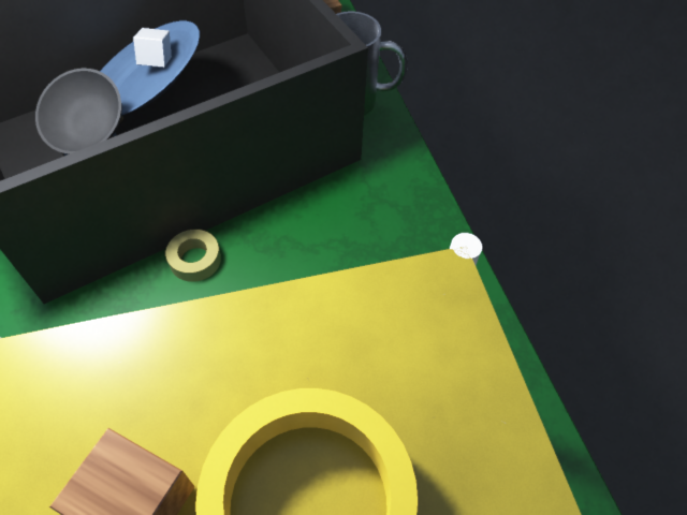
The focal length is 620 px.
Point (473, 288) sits 37.2 cm from the camera.
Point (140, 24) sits 80.5 cm from the camera.
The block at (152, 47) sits 71.1 cm from the camera.
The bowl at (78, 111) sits 69.1 cm from the camera.
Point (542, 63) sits 229.0 cm from the camera.
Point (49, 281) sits 64.3 cm from the camera.
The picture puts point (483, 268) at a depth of 69.8 cm.
